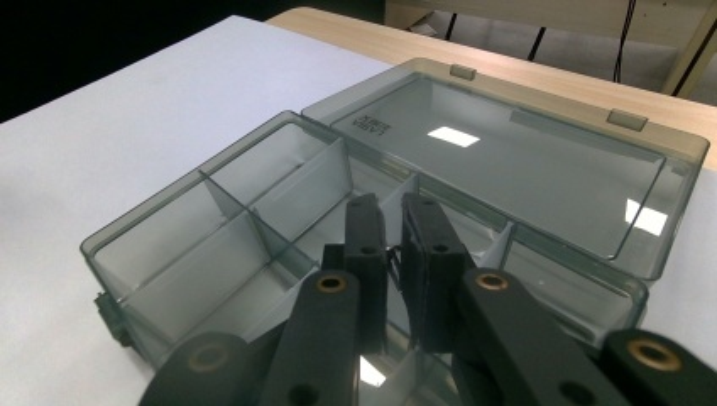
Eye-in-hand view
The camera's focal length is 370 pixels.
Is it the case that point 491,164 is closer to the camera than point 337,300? No.
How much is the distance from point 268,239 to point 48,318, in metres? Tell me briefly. Looks like 0.129 m.
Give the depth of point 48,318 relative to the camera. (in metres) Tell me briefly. Around 0.193 m.
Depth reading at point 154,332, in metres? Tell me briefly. Close to 0.157 m.
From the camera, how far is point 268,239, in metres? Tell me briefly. 0.178 m from the camera.
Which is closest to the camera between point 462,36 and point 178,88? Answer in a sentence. Point 178,88 is nearer.
